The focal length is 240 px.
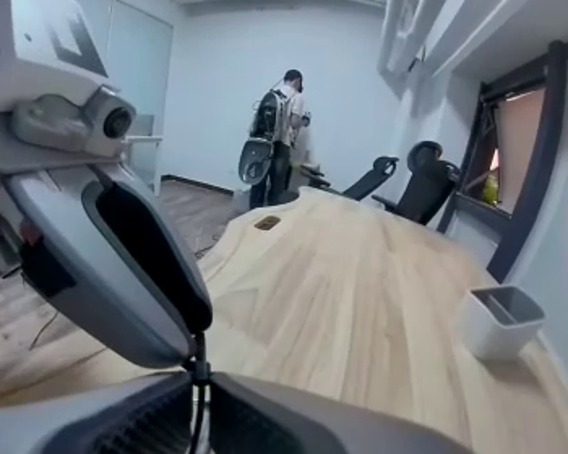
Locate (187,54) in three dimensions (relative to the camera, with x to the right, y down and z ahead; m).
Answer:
(-1.205, -2.549, 3.017)

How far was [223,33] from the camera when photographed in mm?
2864

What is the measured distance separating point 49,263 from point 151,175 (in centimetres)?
361.2

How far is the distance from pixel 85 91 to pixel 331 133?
3.10m

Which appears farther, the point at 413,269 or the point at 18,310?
the point at 18,310

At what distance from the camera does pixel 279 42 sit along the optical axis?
278.0 cm

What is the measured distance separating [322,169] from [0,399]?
10.402 feet

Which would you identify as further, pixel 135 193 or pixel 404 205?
pixel 404 205

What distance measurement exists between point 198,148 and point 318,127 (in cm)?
167.7

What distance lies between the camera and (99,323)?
8.2cm

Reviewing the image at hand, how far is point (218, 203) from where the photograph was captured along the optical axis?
10.499 feet

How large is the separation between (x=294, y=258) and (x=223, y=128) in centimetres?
323.1

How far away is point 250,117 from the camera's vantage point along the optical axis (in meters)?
3.10

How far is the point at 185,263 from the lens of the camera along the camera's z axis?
5.06 inches

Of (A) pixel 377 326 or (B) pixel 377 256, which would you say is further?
(B) pixel 377 256

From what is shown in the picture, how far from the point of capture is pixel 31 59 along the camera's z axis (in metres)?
0.06

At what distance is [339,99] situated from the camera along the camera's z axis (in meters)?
2.83

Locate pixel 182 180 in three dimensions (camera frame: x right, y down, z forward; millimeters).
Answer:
(-1529, -752, 3571)

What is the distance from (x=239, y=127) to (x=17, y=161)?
3.40 meters

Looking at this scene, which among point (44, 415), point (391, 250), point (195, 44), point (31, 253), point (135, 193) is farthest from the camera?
point (195, 44)

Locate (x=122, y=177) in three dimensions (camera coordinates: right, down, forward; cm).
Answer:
(-9.3, -3.2, 12.4)

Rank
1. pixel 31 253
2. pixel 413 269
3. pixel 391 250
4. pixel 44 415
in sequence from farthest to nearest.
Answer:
pixel 391 250, pixel 413 269, pixel 31 253, pixel 44 415

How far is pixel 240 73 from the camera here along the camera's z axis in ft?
9.76
